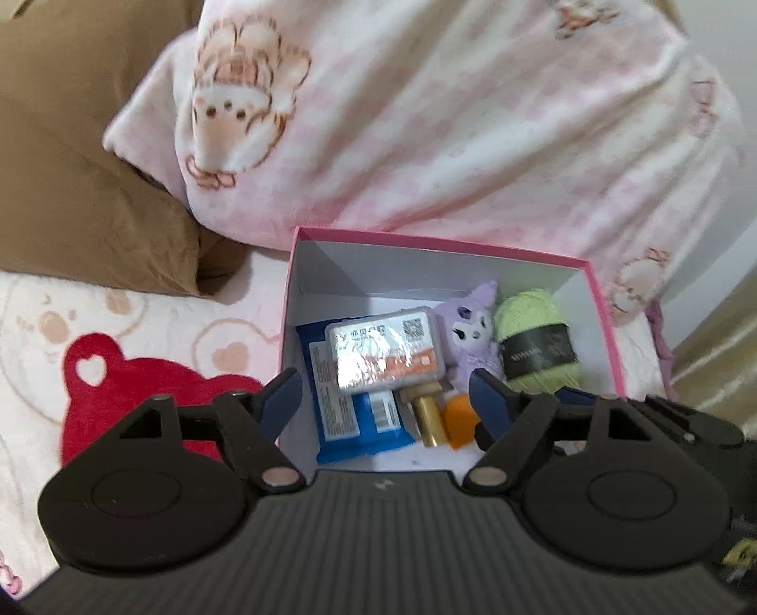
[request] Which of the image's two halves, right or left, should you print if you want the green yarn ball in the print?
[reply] Right
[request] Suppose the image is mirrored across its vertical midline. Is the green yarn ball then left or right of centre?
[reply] Left
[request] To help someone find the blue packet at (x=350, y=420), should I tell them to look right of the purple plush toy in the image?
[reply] No
